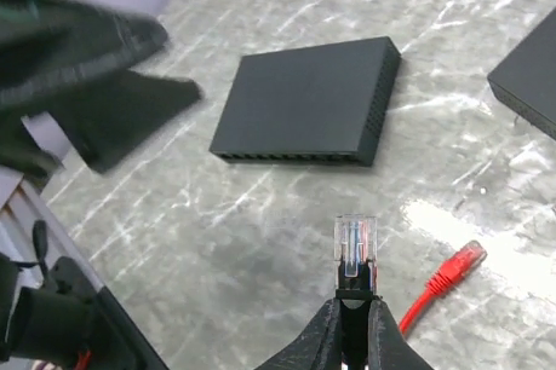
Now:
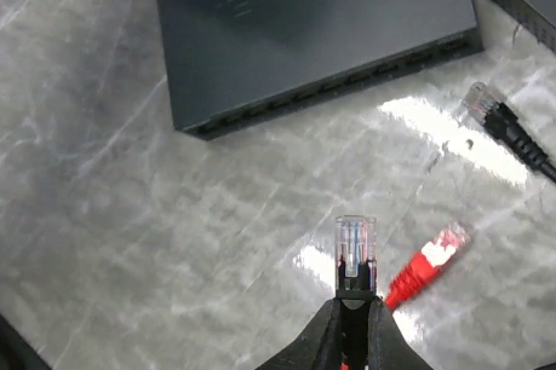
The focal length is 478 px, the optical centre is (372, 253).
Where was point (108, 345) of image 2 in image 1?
[212, 346]
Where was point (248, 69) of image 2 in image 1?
[339, 146]
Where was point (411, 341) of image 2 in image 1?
[440, 329]
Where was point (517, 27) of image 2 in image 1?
[517, 116]
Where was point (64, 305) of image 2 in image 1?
[184, 317]
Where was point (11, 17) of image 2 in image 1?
[184, 129]
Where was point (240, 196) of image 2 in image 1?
[324, 233]
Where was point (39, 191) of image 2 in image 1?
[181, 238]
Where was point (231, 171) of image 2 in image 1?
[320, 216]
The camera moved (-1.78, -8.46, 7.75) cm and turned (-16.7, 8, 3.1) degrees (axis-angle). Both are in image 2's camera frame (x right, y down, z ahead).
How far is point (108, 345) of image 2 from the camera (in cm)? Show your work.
Match in image 1: (212, 346)
Lens distortion: small
Without the rotation = (212, 346) rotated by (16.7, -8, -3.1) degrees = (139, 217)
Parallax in y = 217 - 345 = -128 px
Pixels from centre = 217 - 253 = -36 px
Depth = (focal length * move down - pixels from centre * move ahead) / parallax = (478 * (-8.46) - (-36) * 7.75) / (-128) = (-4043.88 - (-279)) / (-128) = -3764.88 / (-128) = 29.4 cm
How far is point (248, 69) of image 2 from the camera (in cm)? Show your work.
Match in image 1: (339, 146)
Lens distortion: small
Without the rotation = (339, 146) rotated by (16.7, -8, -3.1) degrees = (251, -16)
Parallax in y = -16 - 69 = -85 px
Pixels from centre = -16 - 253 = -269 px
Depth = (focal length * move down - pixels from centre * move ahead) / parallax = (478 * (-8.46) - (-269) * 7.75) / (-85) = (-4043.88 - (-2084.75)) / (-85) = -1959.13 / (-85) = 23.0 cm
